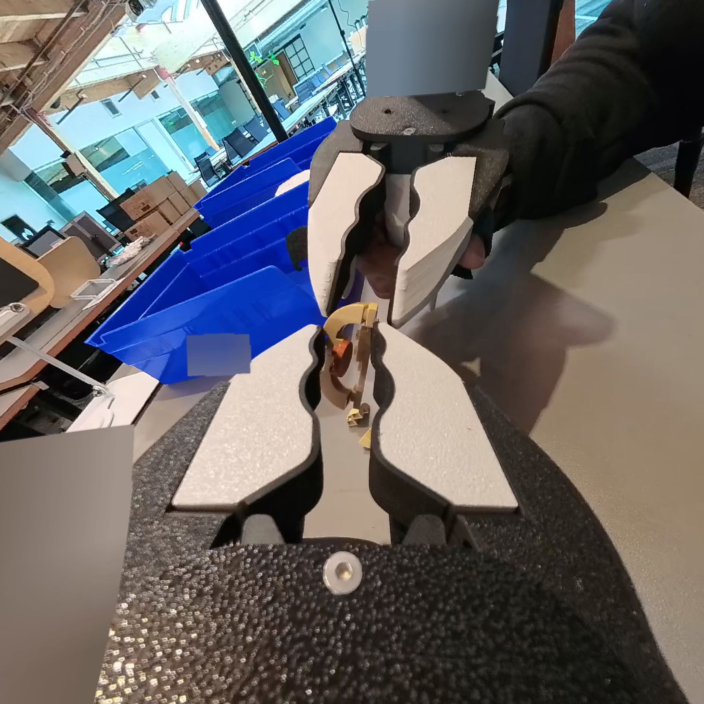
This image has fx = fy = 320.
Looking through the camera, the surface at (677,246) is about 0.221 metres away.
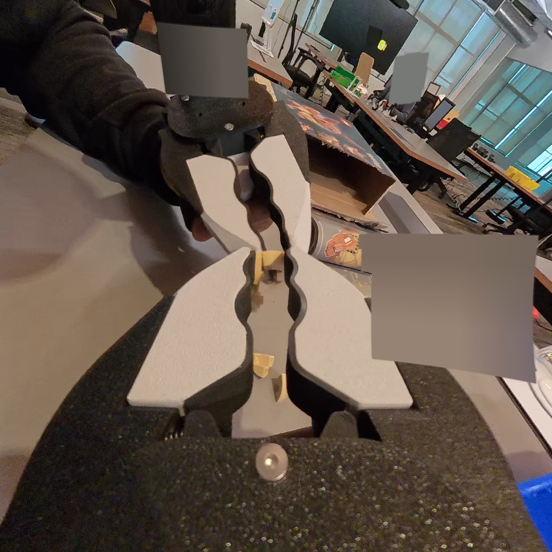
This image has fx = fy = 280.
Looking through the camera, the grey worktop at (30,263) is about 0.199 metres away.
